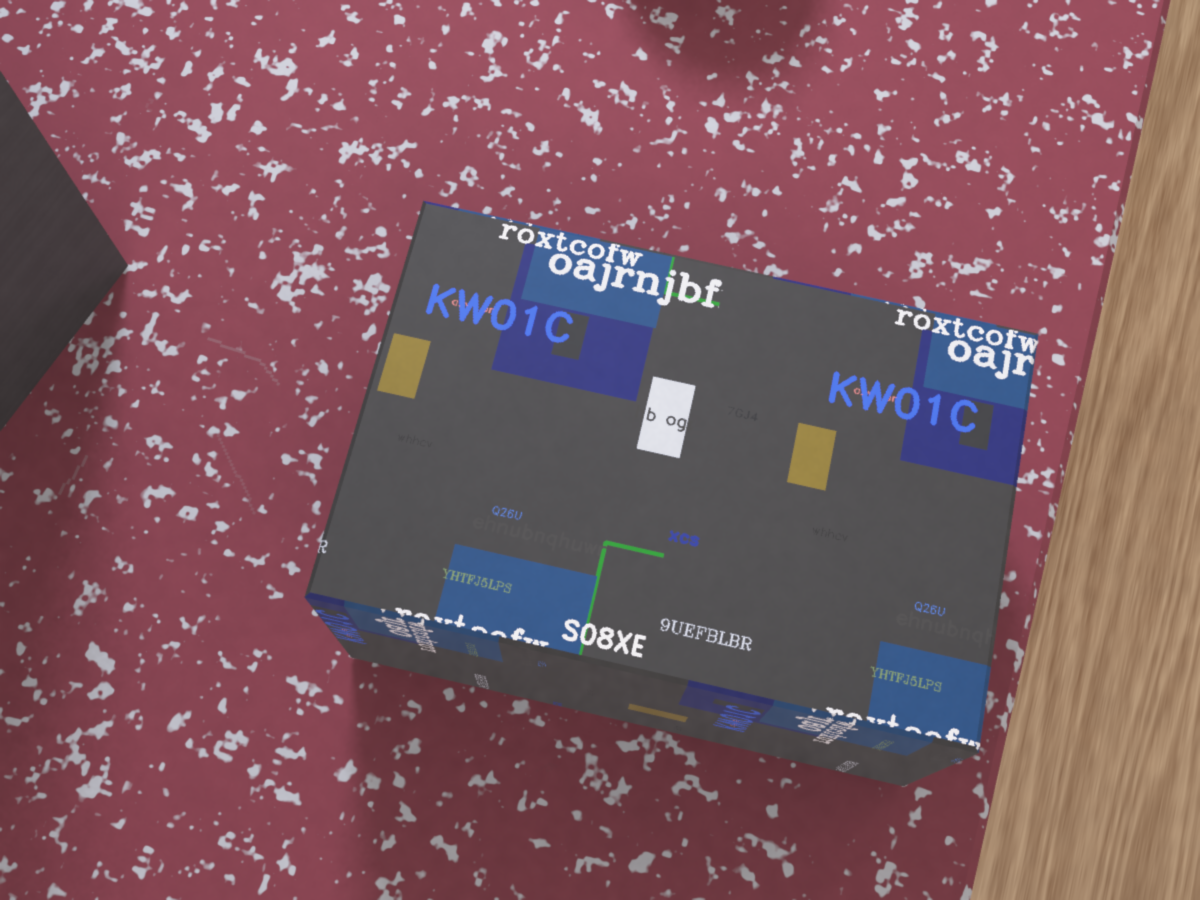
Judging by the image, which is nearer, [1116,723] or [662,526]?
[662,526]

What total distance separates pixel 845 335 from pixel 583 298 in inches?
1.68

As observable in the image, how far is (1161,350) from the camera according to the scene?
114.2 cm

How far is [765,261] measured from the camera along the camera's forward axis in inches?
11.64

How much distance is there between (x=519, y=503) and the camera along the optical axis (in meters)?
0.224

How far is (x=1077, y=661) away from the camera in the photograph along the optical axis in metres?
1.062

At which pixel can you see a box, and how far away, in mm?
(681, 497), 225 mm

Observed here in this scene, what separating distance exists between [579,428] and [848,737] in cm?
6.4

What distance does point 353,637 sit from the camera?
0.804 feet

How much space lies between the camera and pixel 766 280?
0.237m

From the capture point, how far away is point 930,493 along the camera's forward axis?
0.226m

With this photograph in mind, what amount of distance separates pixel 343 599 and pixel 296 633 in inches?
2.16

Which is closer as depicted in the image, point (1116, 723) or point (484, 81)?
point (484, 81)

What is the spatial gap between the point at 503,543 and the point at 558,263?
0.048 metres

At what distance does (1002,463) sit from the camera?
0.748 ft

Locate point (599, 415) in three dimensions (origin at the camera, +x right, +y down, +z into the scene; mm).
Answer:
(0, -5, 229)

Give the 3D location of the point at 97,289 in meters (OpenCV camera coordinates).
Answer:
(-0.099, -0.032, 0.286)

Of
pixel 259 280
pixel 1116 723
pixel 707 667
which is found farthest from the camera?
pixel 1116 723
